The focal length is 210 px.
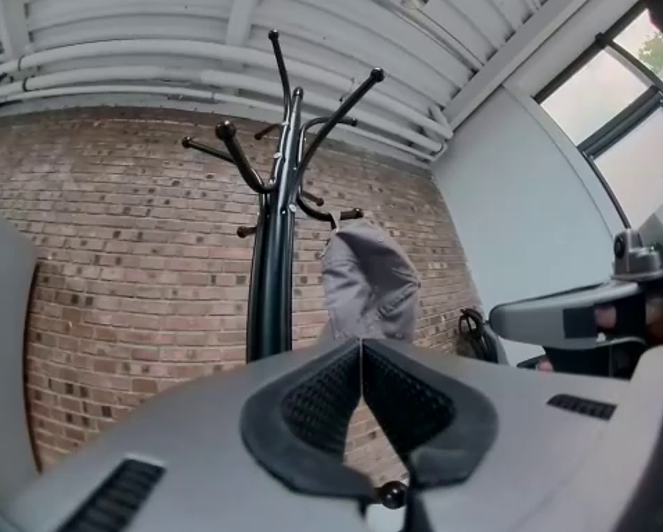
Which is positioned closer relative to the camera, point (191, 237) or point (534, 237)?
point (191, 237)

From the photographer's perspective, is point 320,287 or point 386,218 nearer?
point 320,287

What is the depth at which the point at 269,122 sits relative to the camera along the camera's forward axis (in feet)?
3.999

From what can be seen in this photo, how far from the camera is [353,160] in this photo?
1.417 meters

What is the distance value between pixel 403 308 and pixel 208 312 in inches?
30.79

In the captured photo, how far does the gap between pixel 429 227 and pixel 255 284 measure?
5.160 feet

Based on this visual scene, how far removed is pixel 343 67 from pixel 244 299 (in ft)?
5.468

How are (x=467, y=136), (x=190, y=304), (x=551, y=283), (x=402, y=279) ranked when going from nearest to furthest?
(x=402, y=279) → (x=190, y=304) → (x=551, y=283) → (x=467, y=136)

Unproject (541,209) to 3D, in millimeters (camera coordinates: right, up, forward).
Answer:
(1439, 356, 978)

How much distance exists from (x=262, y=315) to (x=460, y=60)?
2.204 metres

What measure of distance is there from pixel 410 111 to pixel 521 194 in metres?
1.044

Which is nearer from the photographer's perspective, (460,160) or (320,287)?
(320,287)

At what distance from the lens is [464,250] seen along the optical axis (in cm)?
160.1

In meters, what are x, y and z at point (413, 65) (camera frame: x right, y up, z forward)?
(0.595, 1.567, 1.123)

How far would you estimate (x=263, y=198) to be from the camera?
263 mm

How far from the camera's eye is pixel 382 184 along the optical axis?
144.7cm

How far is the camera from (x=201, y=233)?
0.845 m

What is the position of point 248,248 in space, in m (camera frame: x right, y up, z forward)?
(-0.369, 0.072, 0.909)

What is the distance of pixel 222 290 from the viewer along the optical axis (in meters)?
0.812

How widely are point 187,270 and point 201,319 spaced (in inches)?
7.86

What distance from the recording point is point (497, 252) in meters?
1.323

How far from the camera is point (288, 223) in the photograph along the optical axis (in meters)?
0.255

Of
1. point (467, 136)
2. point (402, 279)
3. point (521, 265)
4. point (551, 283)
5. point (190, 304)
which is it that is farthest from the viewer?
point (467, 136)
